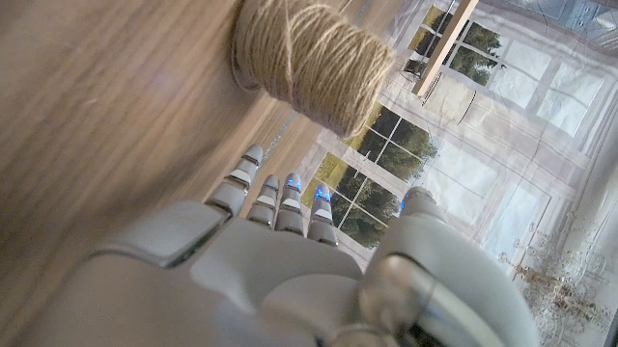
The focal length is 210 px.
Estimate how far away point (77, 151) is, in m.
0.105
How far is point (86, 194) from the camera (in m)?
0.120
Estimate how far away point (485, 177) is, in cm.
56.5
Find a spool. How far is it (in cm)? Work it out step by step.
Pixel: (311, 60)
Endpoints: (237, 21), (378, 93)
Span in pixels = √((378 − 237)² + (93 − 21)²) = 158 px
Physical span ≈ 10.3 cm
Distance = focal length × physical span ÷ span in pixels = 210 × 10.3 ÷ 158 = 13.7 cm
